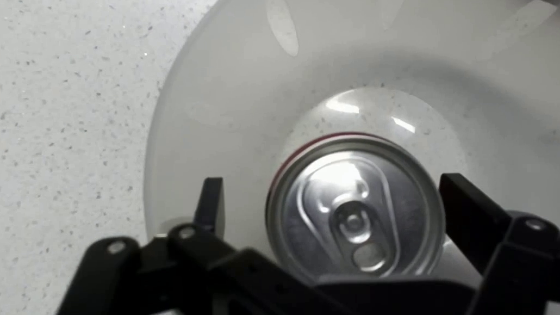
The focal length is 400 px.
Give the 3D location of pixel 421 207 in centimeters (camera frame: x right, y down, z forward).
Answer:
(5.2, 1.8, 15.1)

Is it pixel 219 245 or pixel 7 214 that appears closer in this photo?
pixel 219 245

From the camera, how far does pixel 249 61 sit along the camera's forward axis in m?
0.227

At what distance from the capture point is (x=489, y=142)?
22.7 cm

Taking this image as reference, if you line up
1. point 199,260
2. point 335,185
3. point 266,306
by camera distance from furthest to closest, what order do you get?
1. point 335,185
2. point 199,260
3. point 266,306

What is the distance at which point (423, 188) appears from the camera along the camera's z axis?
5.99 inches

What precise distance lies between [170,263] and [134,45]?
17.1cm

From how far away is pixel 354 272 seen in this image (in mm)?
151

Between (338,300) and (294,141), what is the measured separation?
5.86 inches

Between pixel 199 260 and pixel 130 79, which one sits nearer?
pixel 199 260

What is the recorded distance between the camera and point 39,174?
238 millimetres

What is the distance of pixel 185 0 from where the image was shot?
238 mm

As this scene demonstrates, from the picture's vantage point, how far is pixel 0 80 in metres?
0.240

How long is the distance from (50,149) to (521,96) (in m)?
0.271

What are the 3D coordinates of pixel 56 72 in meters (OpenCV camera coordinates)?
(-0.139, -0.053, 0.239)

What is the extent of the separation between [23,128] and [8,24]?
0.068m

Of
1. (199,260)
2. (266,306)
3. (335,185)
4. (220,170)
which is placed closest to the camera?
(266,306)

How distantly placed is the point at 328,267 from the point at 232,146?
101 millimetres

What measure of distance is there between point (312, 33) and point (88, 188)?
163 millimetres

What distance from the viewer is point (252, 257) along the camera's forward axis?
0.097 m

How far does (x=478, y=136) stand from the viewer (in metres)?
0.228

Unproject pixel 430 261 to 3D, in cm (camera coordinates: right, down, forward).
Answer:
(5.5, 3.8, 15.0)

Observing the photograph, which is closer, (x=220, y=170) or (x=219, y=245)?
(x=219, y=245)
